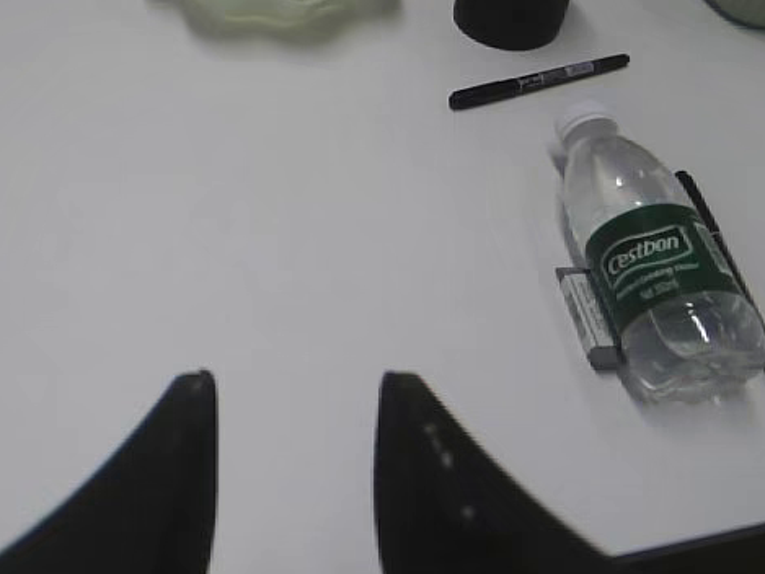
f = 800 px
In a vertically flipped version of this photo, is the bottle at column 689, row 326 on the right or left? right
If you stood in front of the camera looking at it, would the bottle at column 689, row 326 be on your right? no
